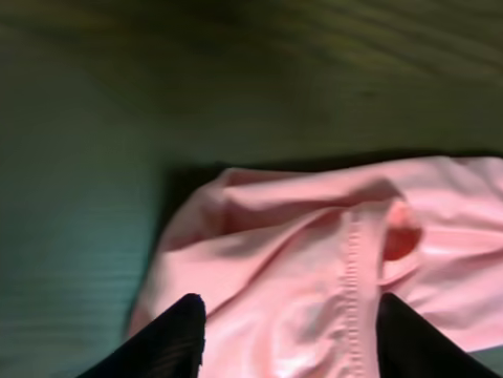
Q1. Side of the pink cloth at 476,235 with respect to the end effector: left or right?
A1. Right.

Q2. Please tell me the depth of the pink cloth at 476,235 as seen from the camera.
A2. 27.4 cm.

